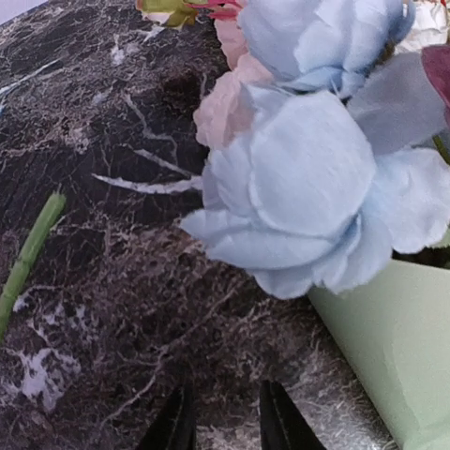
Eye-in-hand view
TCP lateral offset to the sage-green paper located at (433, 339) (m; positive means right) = 0.069
